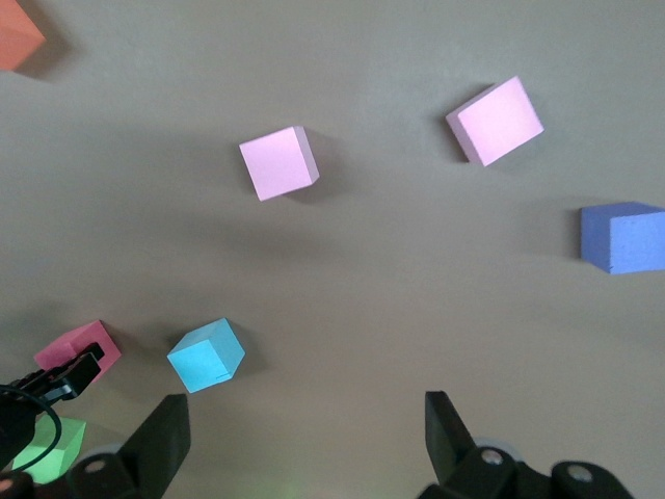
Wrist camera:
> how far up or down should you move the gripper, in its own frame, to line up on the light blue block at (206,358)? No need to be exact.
Down by 10 centimetres
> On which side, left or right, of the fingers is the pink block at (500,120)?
Right
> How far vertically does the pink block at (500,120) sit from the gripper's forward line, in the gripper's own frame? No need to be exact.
Up by 16 centimetres
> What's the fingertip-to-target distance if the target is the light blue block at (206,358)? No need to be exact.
35 centimetres
